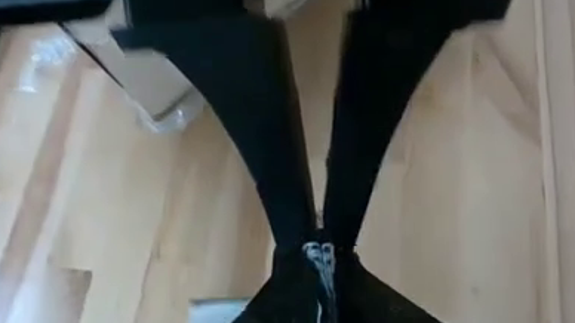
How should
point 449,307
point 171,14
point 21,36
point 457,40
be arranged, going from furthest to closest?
1. point 21,36
2. point 457,40
3. point 449,307
4. point 171,14

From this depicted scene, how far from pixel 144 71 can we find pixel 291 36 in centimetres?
19.1

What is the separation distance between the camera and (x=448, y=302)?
12.08 inches

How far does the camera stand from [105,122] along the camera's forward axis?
43.1cm

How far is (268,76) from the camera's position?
10.2 centimetres

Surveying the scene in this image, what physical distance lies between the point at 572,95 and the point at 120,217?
35.4cm

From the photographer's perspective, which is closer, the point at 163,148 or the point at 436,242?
the point at 436,242

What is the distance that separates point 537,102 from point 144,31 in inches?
13.04

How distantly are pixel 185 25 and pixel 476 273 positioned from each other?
0.909 feet

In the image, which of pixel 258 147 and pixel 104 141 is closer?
pixel 258 147

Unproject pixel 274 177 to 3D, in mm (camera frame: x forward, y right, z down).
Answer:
(113, -3, 4)

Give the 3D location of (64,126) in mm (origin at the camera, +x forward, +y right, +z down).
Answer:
(440, -207, -32)

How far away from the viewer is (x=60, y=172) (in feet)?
1.37

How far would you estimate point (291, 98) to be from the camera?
10.7 centimetres

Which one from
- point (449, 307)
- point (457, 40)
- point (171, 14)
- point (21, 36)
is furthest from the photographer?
point (21, 36)

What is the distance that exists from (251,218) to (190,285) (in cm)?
6.7

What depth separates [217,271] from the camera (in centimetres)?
34.9

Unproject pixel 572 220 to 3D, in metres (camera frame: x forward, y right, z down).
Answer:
(0.312, 0.184, 0.038)

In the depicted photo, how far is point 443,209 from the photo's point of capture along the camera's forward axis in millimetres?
333

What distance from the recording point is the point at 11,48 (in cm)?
50.1

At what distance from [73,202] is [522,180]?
0.35m

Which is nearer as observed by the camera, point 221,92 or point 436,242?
point 221,92

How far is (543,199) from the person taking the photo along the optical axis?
0.32 meters
